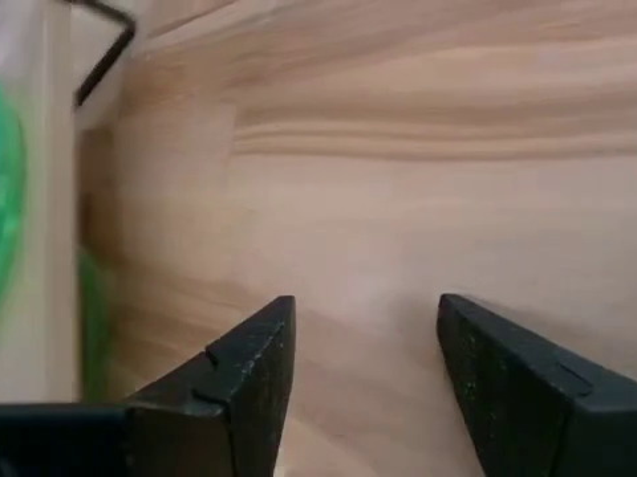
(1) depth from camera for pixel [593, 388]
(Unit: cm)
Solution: 6.0 centimeters.
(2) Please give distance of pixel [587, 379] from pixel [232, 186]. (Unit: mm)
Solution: 146 millimeters.
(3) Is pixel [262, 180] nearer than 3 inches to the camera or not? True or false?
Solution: False.
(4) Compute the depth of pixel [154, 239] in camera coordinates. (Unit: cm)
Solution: 21.7 centimeters.
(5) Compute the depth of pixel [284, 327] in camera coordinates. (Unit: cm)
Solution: 8.7 centimeters.
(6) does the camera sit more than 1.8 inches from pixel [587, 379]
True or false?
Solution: True.
